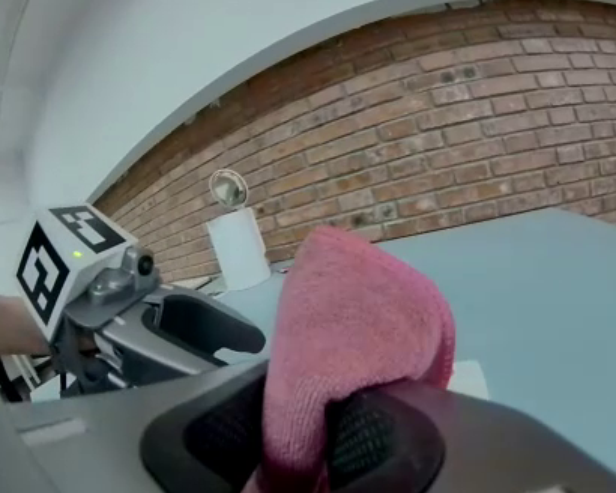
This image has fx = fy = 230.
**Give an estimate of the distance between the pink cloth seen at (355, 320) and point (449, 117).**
71.8 cm

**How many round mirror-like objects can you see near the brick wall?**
There is one round mirror-like object near the brick wall.

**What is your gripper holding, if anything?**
My gripper is holding a pink cloth between its fingers.

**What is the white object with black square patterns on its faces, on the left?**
It is a marker cube with black-and-white fiducial tags, mounted on another gripper.

